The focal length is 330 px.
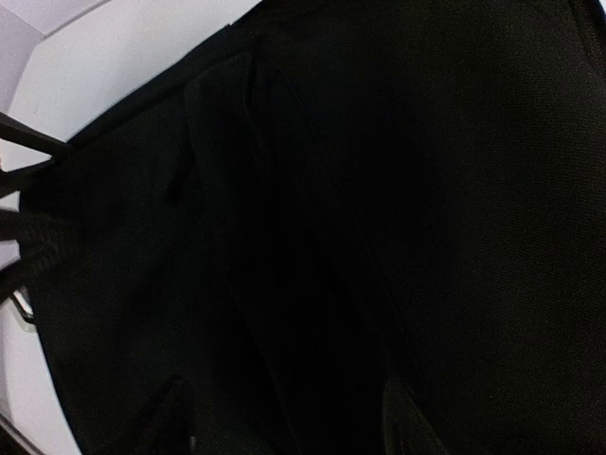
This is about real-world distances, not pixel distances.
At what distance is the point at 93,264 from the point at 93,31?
0.442m

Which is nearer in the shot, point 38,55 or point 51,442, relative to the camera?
point 51,442

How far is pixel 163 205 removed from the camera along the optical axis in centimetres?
17.6

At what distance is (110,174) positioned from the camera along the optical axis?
0.181 m

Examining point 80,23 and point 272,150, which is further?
point 80,23

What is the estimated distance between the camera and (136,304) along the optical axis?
0.170 m

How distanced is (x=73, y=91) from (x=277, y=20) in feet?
1.197

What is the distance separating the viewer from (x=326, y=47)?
0.551 feet

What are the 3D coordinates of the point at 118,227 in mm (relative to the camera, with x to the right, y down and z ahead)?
(-107, -1, 177)

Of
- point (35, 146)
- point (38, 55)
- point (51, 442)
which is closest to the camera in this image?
point (35, 146)

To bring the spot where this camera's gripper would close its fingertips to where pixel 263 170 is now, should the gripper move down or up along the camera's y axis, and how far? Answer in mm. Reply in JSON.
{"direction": "up", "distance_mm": 80}

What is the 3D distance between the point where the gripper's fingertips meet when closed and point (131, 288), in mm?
126

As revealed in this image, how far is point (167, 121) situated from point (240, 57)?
58mm

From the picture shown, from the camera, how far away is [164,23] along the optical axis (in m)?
0.327

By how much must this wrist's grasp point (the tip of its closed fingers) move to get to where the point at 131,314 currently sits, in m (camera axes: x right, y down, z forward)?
(-0.099, -0.001, 0.076)

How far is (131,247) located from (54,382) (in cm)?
11.4

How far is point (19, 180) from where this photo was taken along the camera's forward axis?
6.52 inches

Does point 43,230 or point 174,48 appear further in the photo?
point 174,48

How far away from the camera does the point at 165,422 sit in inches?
3.05

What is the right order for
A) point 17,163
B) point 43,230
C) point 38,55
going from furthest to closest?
point 38,55
point 17,163
point 43,230

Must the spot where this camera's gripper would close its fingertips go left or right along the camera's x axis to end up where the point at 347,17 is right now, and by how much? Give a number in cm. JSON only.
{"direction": "right", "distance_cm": 2.9}

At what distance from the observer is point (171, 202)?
0.175 metres

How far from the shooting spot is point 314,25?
6.73 inches

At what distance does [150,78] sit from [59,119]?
181mm

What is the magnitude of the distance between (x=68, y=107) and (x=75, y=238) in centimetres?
34.5

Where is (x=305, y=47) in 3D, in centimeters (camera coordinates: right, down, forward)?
(0.5, -10.5, 17.1)

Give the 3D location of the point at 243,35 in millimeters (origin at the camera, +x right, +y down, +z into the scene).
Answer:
(-33, -120, 178)
